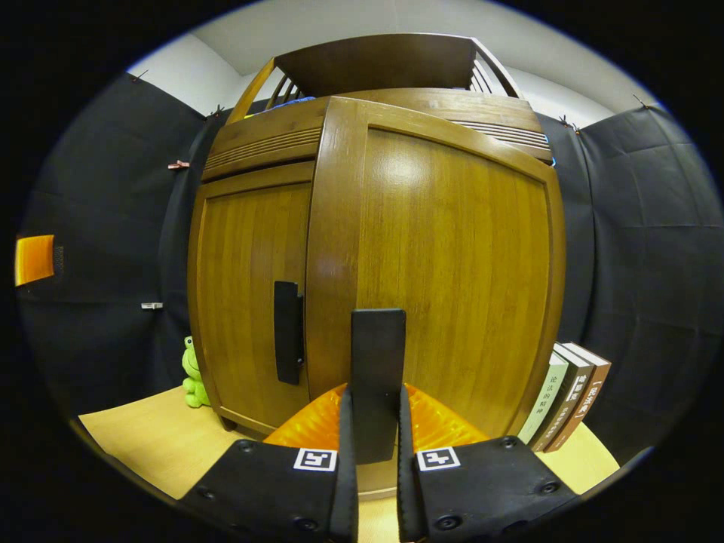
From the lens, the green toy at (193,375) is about 45.8 centimetres away.
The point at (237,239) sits 32.1 centimetres from the camera.
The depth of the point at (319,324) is 15.4 centimetres.
